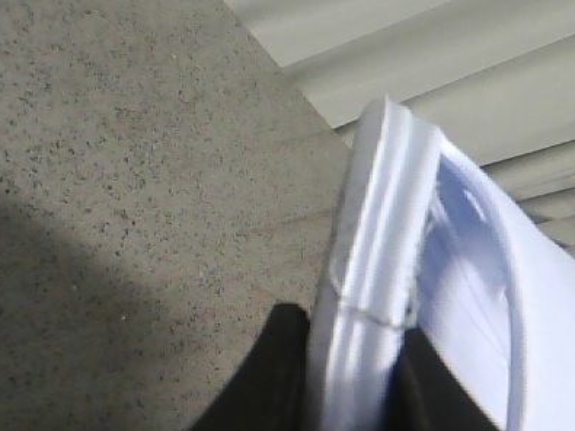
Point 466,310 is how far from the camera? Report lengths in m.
The depth is 0.141 m.
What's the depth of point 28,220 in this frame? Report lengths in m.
0.334 m.
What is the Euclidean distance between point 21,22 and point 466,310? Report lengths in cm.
My estimate is 29.7 cm.
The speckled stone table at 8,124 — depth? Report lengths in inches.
Maybe 13.2 in.
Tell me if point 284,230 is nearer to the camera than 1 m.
yes
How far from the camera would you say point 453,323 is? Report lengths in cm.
Approximately 13.9 cm.
